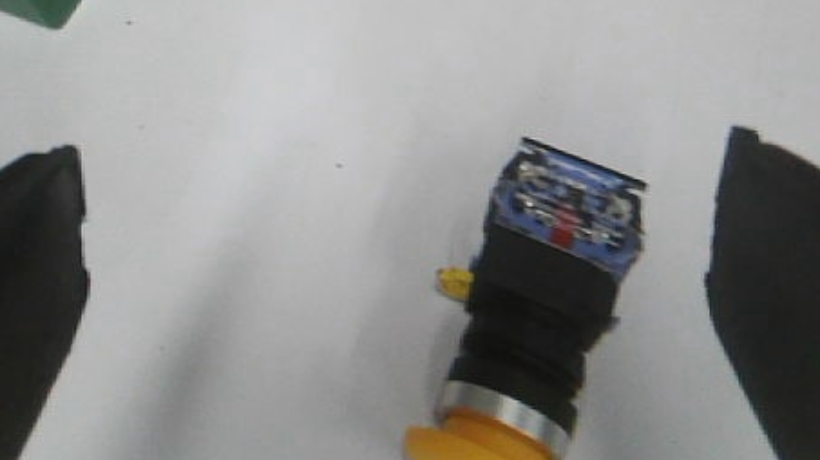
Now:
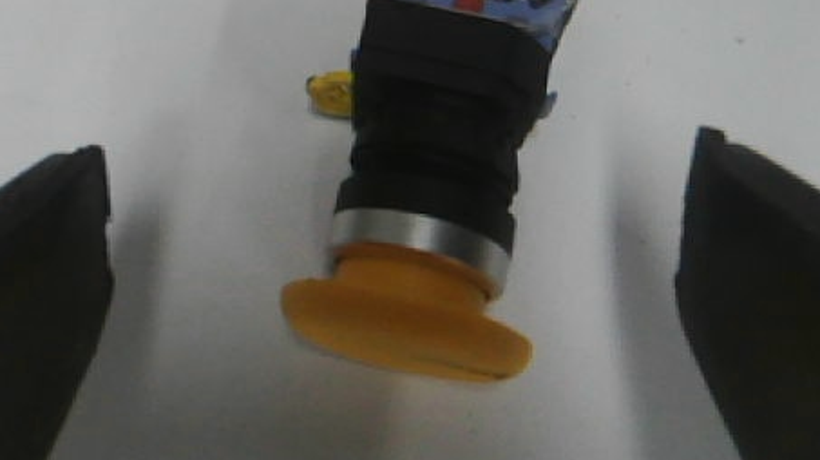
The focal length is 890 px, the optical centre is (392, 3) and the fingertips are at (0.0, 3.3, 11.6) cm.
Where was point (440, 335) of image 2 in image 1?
out of view
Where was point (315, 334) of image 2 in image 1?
out of view
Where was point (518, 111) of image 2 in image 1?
[588, 328]
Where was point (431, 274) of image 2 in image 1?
[512, 442]
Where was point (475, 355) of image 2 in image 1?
out of view
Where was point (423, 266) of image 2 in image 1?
[506, 435]
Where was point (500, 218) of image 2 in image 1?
[567, 408]
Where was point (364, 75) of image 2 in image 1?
[480, 281]
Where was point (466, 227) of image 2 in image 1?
[541, 413]
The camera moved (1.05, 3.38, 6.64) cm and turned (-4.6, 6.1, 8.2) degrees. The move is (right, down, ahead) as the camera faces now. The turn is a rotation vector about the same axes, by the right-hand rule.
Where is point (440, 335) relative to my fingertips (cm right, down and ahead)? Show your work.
In image 1: out of view, so can't triangulate
Depth by eye: about 13.2 cm
Right of the camera = (x - centre x) * depth / focal length = (440 - 392) * 13.2 / 890 = 0.7 cm
Down from the camera = (y - centre y) * depth / focal length = (335 - 3) * 13.2 / 890 = 4.9 cm
Offset = (right, down, depth) - fingertips = (0.7, 4.9, 13.2) - (0.0, 3.3, 11.6) = (0.7, 1.6, 1.6) cm
Between the fingers? no
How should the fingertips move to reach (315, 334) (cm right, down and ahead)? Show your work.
In image 1: out of view, so can't triangulate
Depth by eye: about 13.9 cm
Right of the camera = (x - centre x) * depth / focal length = (315 - 392) * 13.9 / 890 = -1.2 cm
Down from the camera = (y - centre y) * depth / focal length = (334 - 3) * 13.9 / 890 = 5.2 cm
Offset = (right, down, depth) - fingertips = (-1.2, 5.2, 13.9) - (0.0, 3.3, 11.6) = (-1.2, 1.9, 2.3) cm
Between the fingers? no
